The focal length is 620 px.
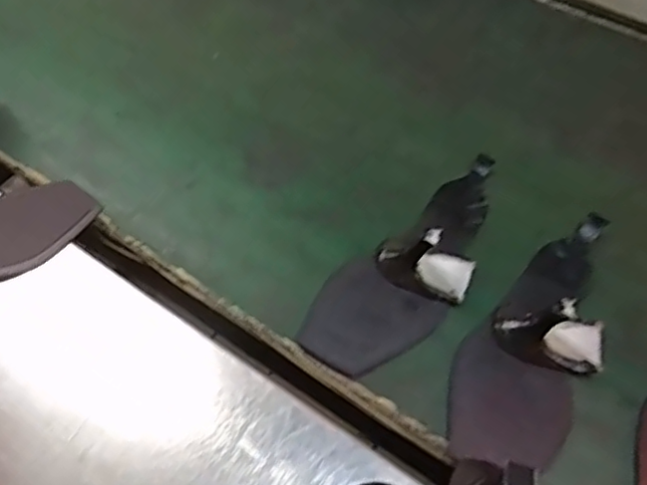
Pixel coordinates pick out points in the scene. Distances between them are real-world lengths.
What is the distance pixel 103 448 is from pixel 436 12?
1.995 ft

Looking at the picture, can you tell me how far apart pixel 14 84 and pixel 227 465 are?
45.9 cm

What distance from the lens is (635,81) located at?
0.71 metres

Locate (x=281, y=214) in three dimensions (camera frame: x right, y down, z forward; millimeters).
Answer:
(-40, -26, 569)

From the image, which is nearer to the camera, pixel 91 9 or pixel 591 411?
pixel 591 411

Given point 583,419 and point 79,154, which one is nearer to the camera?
point 583,419

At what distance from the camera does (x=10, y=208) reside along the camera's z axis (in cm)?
51.0

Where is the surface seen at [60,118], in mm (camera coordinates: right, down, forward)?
(-268, -127, 603)

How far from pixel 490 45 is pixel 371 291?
1.192 ft

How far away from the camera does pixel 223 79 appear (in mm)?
648

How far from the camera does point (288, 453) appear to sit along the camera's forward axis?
1.403 feet

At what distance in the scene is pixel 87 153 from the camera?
22.84 inches

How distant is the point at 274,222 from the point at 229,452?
215 mm

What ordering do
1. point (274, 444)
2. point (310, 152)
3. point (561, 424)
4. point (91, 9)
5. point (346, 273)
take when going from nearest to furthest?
point (274, 444)
point (561, 424)
point (346, 273)
point (310, 152)
point (91, 9)

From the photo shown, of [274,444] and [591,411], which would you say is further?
[591,411]

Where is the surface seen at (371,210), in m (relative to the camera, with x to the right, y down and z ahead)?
(0.041, -0.029, 0.579)

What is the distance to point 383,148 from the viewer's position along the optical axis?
2.029 ft

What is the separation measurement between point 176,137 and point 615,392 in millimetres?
432

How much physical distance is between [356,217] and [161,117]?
0.735 ft

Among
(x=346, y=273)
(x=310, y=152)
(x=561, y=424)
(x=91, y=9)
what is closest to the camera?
(x=561, y=424)

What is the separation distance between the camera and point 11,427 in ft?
1.36

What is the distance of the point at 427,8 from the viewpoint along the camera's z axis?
0.76m

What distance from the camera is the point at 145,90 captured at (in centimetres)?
63.5
